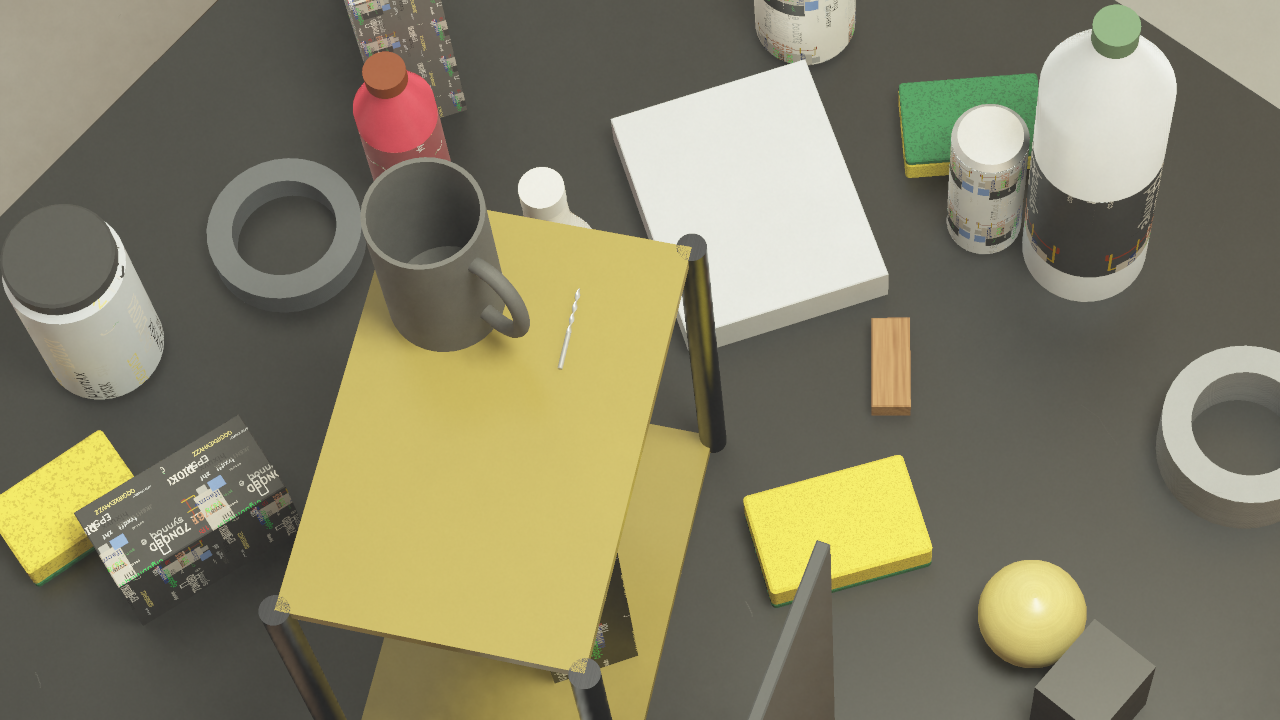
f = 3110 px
pixel x=734, y=437 depth estimate: 7.1 feet
est. distance the box at pixel x=755, y=199 to pixel x=471, y=435: 1.4 feet
sensor-to-jar at pixel x=81, y=301 distance: 6.8 feet
pixel x=471, y=435 or pixel x=780, y=478 in front: Pixel x=471, y=435
depth to the box at pixel x=755, y=199: 7.3 feet
the ball at pixel x=1031, y=613 z distance from camera: 6.7 feet
pixel x=780, y=478 distance from the jar at pixel x=81, y=301: 1.6 feet
viewer distance to pixel x=683, y=172: 7.3 feet
